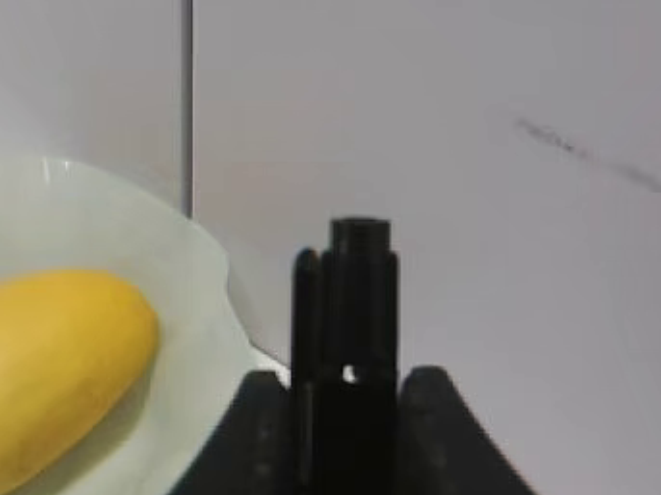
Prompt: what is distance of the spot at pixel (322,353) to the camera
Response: 4 inches

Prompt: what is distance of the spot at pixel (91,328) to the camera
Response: 13 inches

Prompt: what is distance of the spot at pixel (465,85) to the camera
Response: 10 inches

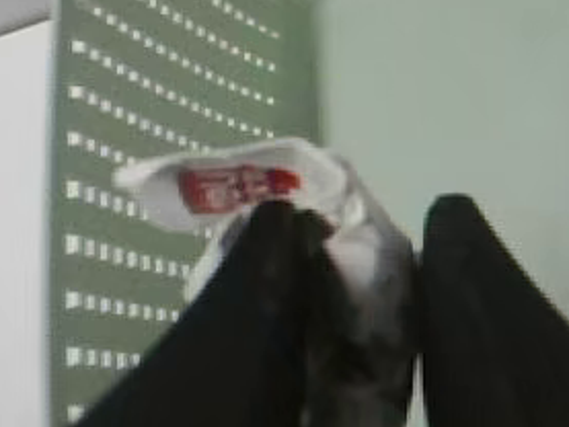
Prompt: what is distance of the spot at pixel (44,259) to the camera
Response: 8 inches

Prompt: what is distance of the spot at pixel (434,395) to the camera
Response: 4 inches

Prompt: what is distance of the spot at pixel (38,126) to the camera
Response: 13 inches

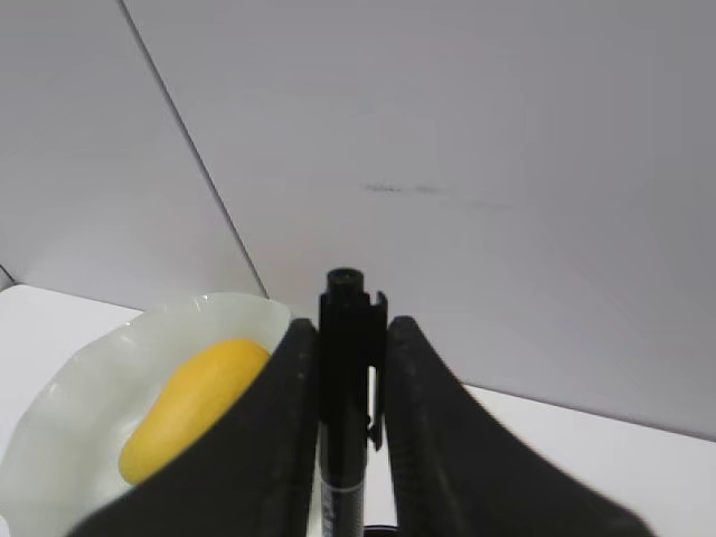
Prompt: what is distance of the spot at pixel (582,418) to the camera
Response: 13 inches

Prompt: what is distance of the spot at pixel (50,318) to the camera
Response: 22 inches

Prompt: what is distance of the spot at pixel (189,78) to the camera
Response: 12 inches

